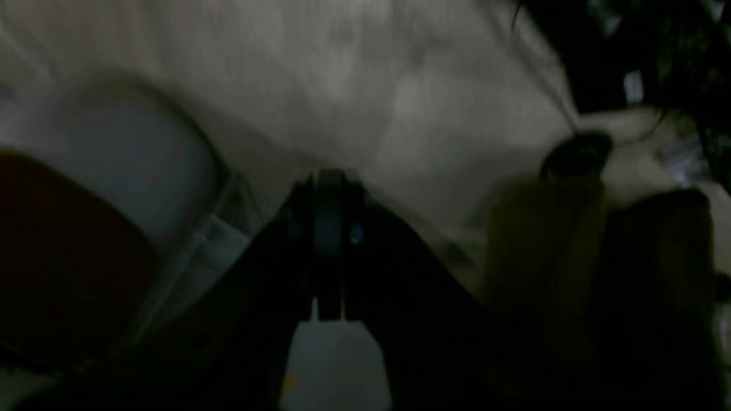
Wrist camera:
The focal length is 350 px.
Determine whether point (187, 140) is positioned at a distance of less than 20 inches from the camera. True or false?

False.

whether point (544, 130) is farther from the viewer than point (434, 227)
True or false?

False.

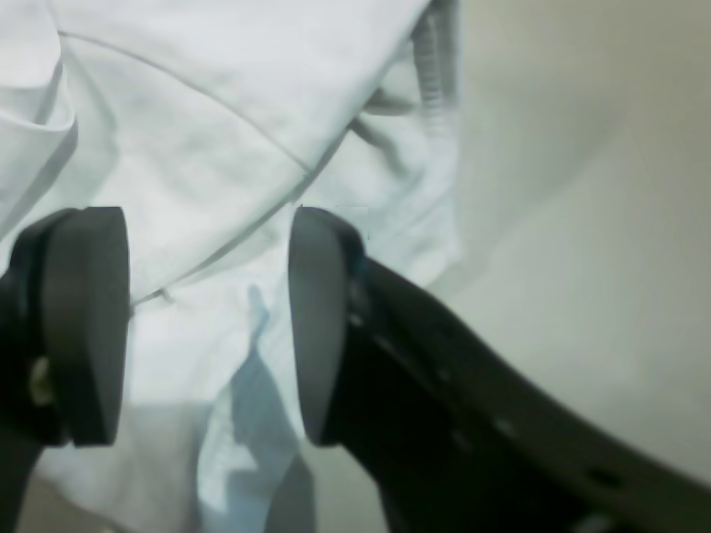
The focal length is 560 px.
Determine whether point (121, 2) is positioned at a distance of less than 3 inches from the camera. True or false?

False.

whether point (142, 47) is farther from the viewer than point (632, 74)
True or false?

False.

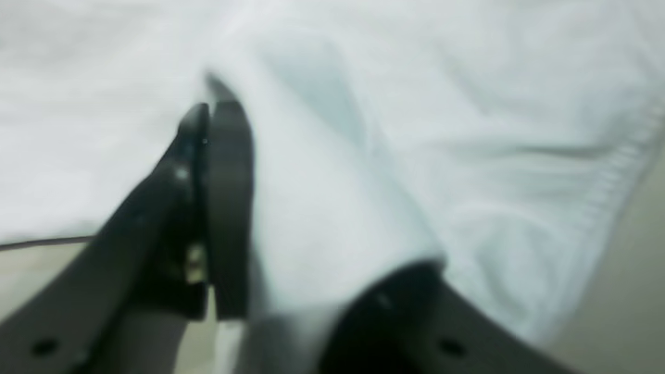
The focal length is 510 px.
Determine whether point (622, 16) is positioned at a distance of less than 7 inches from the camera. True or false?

False.

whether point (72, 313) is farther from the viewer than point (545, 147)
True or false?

False.

